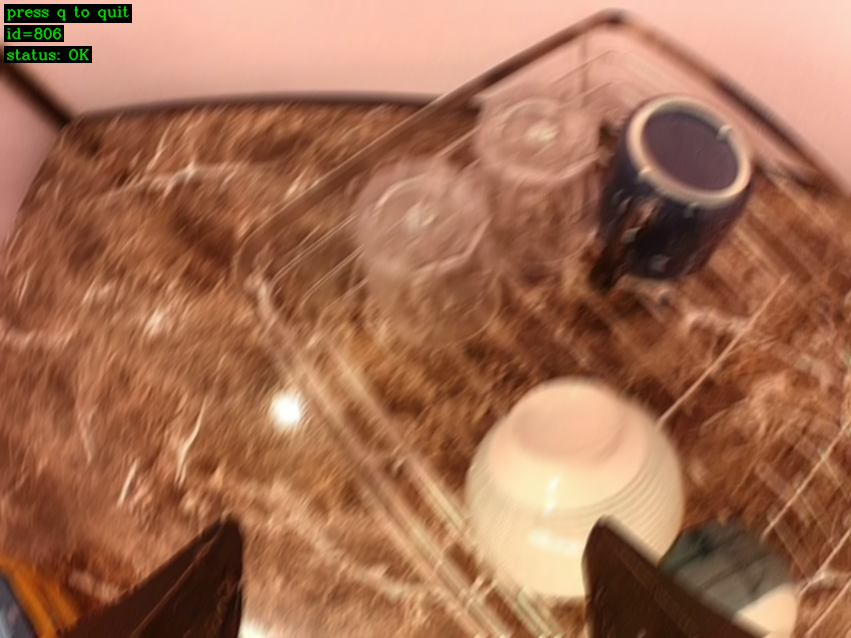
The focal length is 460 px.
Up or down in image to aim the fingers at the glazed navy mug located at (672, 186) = up
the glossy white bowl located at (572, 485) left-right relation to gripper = right
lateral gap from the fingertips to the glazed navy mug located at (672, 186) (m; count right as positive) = 0.129
